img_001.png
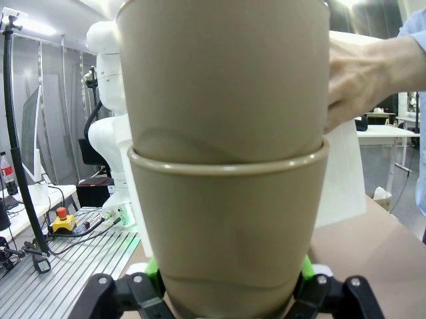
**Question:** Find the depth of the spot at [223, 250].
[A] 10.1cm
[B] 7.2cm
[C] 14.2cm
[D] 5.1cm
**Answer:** B

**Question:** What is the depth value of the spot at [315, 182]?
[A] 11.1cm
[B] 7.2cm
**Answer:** B

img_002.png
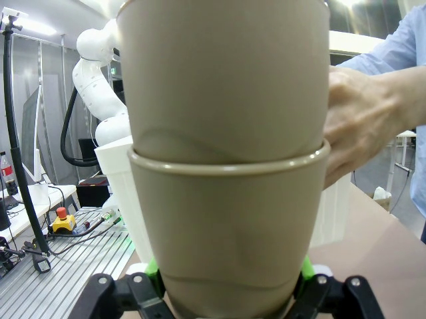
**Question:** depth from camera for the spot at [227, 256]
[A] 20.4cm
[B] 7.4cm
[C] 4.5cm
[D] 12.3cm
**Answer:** B

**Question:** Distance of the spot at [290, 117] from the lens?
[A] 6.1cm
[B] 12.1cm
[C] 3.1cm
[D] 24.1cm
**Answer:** A

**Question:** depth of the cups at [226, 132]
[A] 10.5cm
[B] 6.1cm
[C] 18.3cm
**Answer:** B

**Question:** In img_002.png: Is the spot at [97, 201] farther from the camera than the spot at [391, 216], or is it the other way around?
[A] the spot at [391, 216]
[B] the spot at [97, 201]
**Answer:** B

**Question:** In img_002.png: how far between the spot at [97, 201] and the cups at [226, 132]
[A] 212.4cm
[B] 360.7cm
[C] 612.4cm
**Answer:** A

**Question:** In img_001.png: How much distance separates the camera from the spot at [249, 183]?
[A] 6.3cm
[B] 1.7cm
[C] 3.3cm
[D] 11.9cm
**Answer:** A

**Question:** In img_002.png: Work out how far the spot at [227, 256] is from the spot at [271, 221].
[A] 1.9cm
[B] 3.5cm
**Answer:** A

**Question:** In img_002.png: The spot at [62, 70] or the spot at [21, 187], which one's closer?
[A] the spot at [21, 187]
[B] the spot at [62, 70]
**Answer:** A

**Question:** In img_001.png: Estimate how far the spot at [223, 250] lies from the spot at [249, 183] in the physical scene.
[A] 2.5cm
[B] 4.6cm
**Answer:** A

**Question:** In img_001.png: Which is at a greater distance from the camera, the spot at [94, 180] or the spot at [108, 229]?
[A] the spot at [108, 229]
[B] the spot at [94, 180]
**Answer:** B

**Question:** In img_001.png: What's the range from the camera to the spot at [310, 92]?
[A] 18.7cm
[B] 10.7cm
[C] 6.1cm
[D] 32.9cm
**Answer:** C

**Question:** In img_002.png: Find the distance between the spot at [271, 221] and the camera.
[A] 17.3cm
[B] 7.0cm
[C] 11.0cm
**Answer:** B

